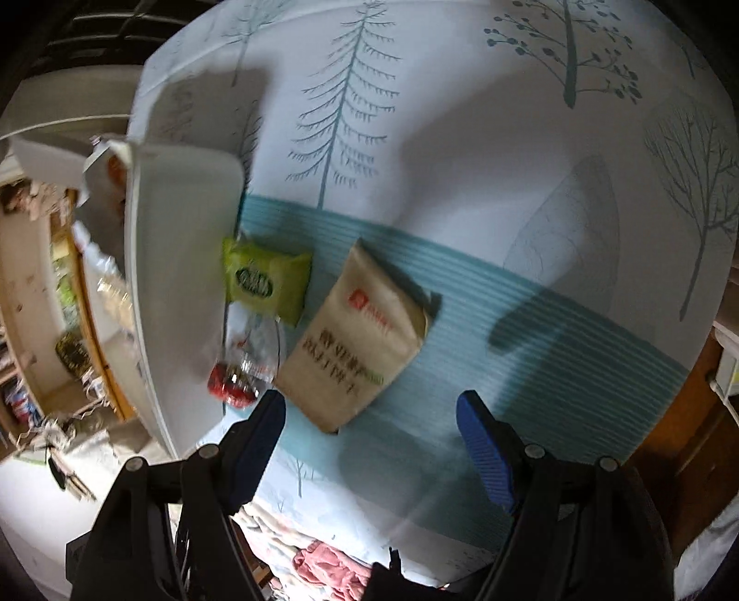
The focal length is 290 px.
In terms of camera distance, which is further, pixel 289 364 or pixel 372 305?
pixel 289 364

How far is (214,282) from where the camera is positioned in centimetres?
18.2

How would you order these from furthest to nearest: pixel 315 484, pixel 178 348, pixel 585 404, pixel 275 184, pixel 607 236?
1. pixel 315 484
2. pixel 178 348
3. pixel 275 184
4. pixel 585 404
5. pixel 607 236

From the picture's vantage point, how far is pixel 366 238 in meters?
0.14

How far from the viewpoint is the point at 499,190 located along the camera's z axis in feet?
0.34

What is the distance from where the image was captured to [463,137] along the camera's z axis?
0.333 ft

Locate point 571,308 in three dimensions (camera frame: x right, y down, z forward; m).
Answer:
(0.090, -0.005, 0.104)

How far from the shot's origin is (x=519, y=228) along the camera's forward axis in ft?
0.34

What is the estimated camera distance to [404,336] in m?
0.13

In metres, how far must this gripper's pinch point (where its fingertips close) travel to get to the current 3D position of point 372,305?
0.04

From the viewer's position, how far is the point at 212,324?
0.658ft

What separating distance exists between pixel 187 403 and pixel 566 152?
0.31 meters

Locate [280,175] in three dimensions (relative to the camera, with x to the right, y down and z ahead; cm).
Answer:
(-5.4, -8.6, 15.0)

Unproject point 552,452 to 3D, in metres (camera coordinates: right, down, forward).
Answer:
(0.106, 0.079, 0.127)

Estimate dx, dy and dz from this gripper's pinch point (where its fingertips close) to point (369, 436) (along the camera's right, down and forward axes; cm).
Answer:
(-0.2, 4.5, 5.6)

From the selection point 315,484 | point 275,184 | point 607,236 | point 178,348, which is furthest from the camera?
point 315,484

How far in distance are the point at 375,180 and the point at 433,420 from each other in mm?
136

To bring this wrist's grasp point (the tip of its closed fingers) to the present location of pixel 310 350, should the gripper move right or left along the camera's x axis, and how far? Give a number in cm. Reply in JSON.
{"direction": "left", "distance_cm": 3.6}

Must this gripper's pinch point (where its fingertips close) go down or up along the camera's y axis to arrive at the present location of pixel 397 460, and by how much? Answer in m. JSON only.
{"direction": "down", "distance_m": 0.064}

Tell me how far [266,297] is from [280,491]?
0.903ft

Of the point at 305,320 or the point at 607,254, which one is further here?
the point at 305,320

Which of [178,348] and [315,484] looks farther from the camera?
[315,484]

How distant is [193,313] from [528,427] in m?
0.23

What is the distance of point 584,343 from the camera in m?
0.10

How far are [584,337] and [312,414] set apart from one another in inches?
6.73

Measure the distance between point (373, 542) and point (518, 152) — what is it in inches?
14.59

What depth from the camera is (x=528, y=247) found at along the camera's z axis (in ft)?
0.35
